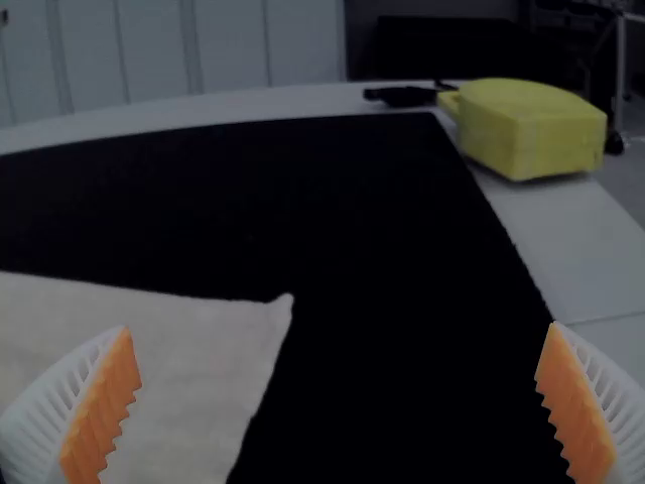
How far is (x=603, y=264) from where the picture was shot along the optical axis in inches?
19.33

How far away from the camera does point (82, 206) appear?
2.096 ft

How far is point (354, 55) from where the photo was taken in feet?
12.613

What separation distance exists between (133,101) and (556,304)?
3.535m

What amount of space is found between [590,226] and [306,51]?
10.121 ft

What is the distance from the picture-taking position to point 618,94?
2.704 meters

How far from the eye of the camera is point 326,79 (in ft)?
11.325

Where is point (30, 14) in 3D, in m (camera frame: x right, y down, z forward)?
(-2.111, -1.676, 3.003)

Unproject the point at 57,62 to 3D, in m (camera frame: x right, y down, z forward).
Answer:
(-1.905, -1.332, 3.234)

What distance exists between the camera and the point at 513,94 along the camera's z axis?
670 mm

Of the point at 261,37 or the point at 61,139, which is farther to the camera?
the point at 261,37

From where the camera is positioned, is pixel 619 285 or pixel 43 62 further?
pixel 43 62

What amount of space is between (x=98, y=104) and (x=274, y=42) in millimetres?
1303

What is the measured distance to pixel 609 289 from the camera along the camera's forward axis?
454mm

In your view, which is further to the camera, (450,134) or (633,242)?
(450,134)

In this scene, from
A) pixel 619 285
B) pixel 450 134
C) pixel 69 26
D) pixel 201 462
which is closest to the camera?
pixel 201 462

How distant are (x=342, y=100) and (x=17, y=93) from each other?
342.5 centimetres

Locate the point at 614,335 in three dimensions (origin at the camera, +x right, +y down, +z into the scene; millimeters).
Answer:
(235, 69, 400)

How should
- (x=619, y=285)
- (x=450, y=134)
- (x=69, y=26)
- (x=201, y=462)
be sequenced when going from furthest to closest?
(x=69, y=26), (x=450, y=134), (x=619, y=285), (x=201, y=462)

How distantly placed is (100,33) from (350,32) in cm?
179.2

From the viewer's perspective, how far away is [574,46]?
351.5 centimetres

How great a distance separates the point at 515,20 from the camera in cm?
370.1

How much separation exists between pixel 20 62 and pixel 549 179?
3796 mm
